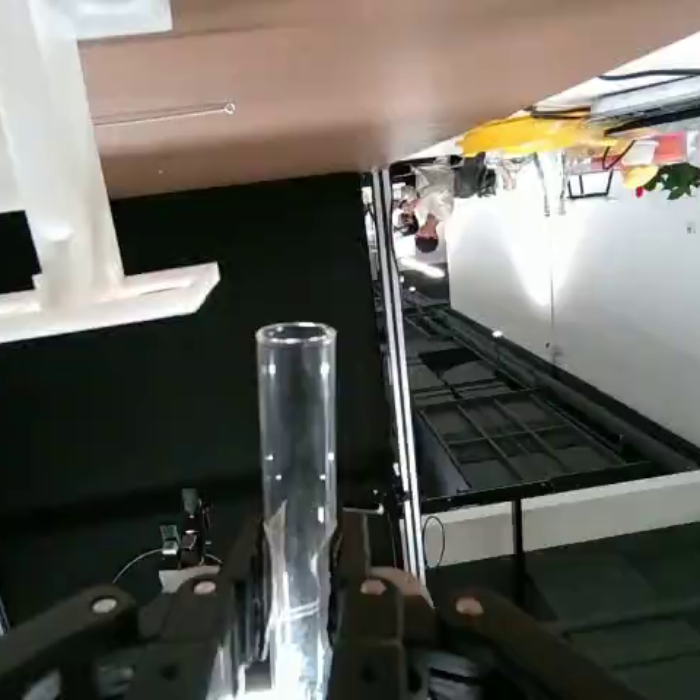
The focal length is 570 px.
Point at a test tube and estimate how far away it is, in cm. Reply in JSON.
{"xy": [293, 350], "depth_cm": 12.8}
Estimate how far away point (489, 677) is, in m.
0.09
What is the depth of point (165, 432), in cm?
145.6
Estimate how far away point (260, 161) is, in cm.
82.5
